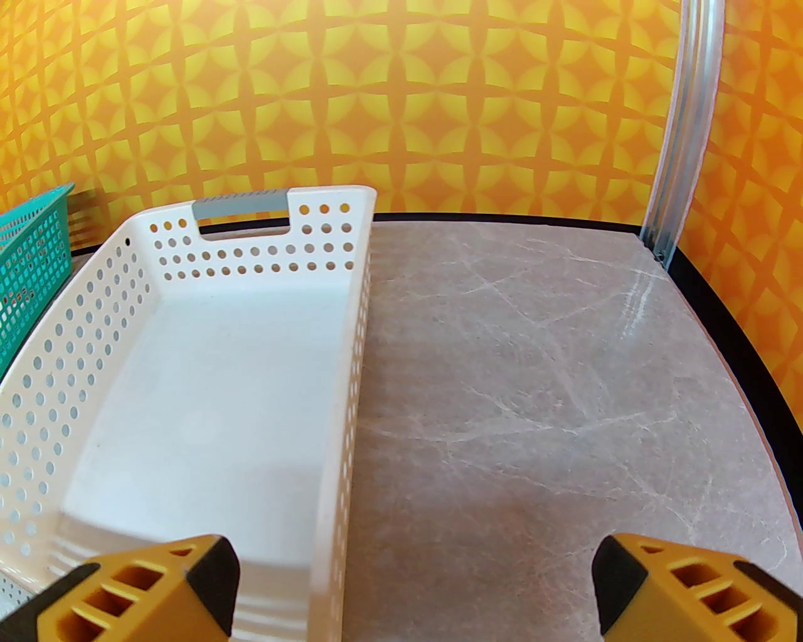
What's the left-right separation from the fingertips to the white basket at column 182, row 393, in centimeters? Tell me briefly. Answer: Should be 14.7 centimetres to the left.
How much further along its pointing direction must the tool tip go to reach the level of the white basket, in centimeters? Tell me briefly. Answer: Estimated 14.5 centimetres.
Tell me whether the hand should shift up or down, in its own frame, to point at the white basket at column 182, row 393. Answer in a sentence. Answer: Shift down.
